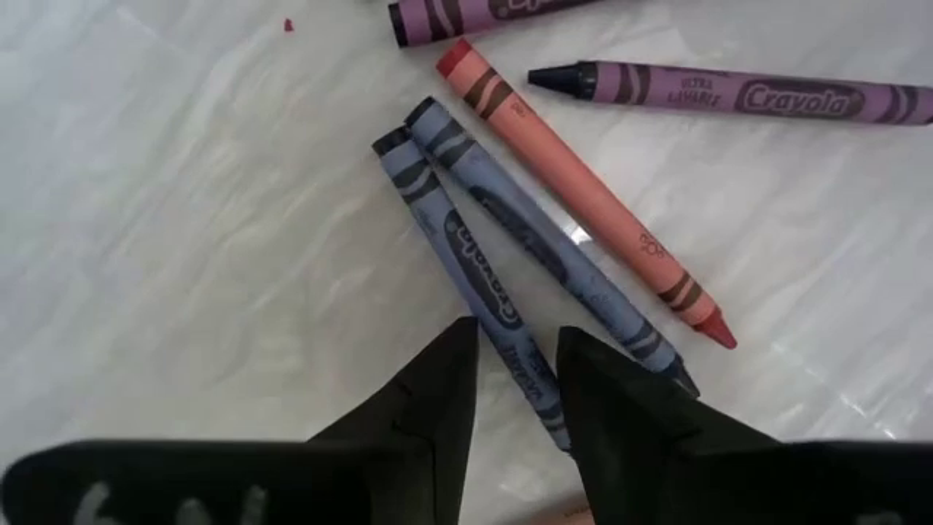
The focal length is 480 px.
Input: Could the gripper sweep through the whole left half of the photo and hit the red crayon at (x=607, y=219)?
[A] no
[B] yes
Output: [A] no
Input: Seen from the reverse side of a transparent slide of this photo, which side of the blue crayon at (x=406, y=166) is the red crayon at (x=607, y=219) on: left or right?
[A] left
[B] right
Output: [A] left
